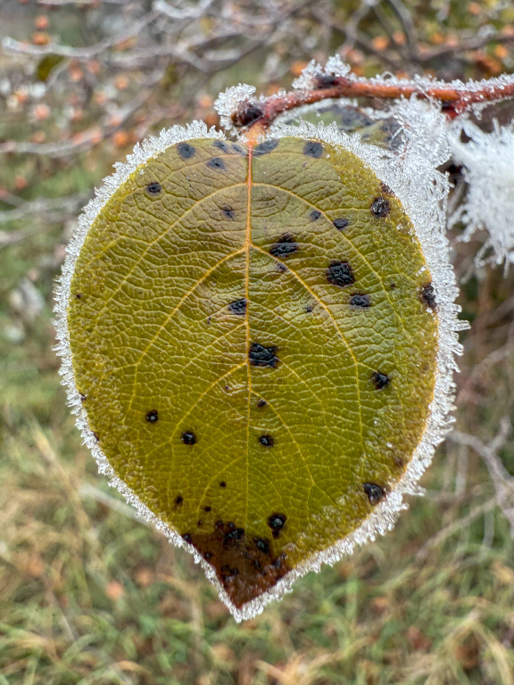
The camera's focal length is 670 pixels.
Question: Across, is the leaf at (252, 348) bigger than 2 cm?
Answer: yes

